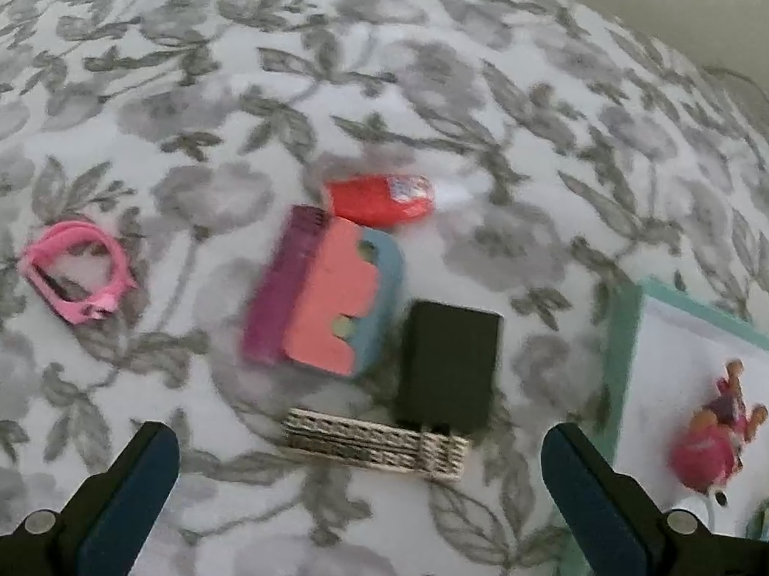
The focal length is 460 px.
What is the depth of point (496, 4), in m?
0.305
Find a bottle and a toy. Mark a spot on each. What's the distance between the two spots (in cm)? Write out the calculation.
Bottle: pixel (385, 200), depth ~ 21.9 cm
Toy: pixel (705, 457), depth ~ 17.1 cm
Difference in the image plane ~ 20.9 cm
Depth difference = 21.9 - 17.1 = 4.8 cm
Straight-line distance = sqrt(difference in the image plane**2 + depth difference**2) = sqrt(20.9**2 + 4.8**2) = 21.4 cm
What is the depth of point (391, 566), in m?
0.184
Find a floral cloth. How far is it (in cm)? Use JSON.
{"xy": [164, 77], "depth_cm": 26.2}
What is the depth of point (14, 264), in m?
0.215
